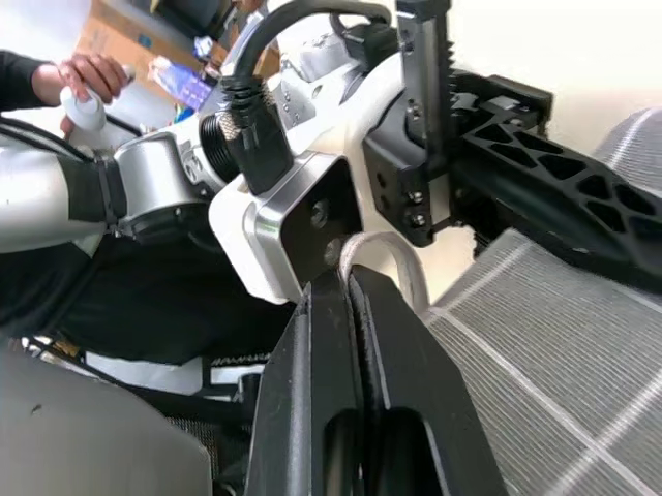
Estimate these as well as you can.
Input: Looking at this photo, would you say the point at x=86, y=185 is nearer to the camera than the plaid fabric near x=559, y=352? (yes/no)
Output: no
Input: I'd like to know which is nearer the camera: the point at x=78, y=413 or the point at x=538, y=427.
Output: the point at x=538, y=427
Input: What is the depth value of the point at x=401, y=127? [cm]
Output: 13.0 cm
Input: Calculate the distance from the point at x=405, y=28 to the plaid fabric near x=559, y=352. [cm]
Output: 8.7 cm
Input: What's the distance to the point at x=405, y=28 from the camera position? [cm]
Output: 10.4 cm
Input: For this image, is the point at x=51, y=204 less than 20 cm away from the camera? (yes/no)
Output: no
